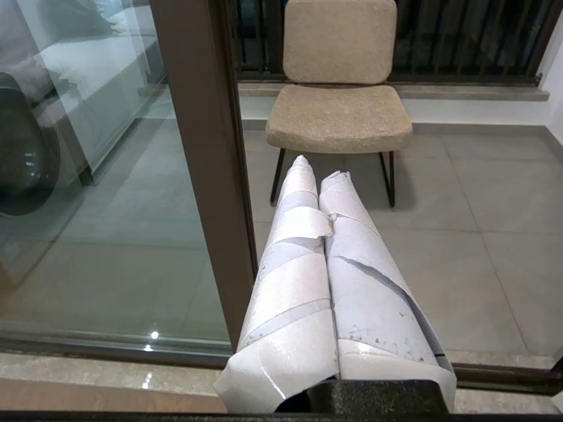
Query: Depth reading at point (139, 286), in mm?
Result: About 1025 millimetres
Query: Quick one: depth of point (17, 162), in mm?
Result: About 776 millimetres
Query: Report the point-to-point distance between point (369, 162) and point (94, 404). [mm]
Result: About 1713 millimetres
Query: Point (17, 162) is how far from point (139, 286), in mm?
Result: About 420 millimetres
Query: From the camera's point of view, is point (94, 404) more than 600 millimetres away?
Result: Yes
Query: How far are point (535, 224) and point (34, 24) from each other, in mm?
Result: About 1984 millimetres
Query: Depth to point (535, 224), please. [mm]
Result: About 1767 millimetres
